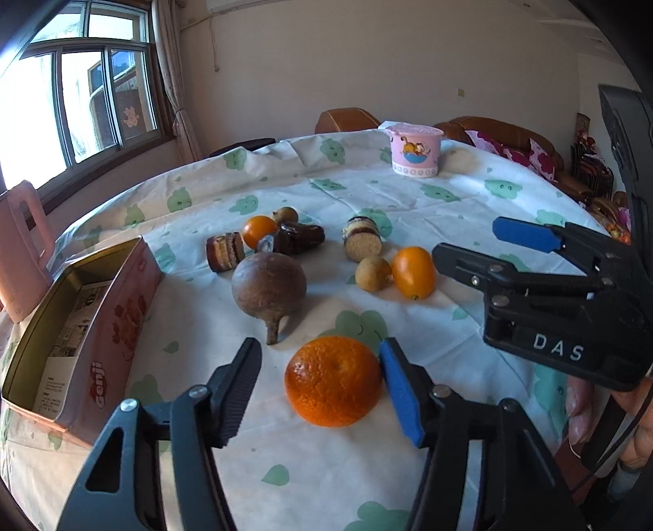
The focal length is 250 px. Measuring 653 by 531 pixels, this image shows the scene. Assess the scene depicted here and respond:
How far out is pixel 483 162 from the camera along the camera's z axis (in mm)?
333

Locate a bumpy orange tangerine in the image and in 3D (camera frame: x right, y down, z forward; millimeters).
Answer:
(334,381), at (6, 42, 98)

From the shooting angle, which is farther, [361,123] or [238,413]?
[361,123]

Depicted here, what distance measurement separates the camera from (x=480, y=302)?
0.16 meters

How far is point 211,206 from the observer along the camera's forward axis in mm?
350

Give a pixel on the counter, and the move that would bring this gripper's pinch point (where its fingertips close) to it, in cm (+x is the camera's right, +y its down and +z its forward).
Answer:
(408, 196), offset (12.2, -14.8, 18.2)

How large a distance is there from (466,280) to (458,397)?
6.6 centimetres

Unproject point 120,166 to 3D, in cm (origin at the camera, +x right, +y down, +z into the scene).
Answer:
(-131.6, -75.1, 112.9)

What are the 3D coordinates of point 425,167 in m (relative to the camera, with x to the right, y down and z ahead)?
(0.180, -0.189, 0.364)

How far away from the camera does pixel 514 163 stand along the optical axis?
0.29m

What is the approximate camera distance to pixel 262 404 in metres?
0.12

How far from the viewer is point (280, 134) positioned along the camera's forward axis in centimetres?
212.9

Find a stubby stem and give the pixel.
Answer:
(272, 331)

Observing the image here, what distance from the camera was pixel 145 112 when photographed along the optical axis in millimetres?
1389

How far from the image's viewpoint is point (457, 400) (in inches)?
2.57

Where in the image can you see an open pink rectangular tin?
(82, 331)

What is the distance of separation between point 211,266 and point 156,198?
0.26 metres

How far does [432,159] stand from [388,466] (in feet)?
1.39

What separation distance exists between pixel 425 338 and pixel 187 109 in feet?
8.64

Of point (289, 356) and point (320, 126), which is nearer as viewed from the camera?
point (289, 356)

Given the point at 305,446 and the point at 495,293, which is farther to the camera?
the point at 305,446
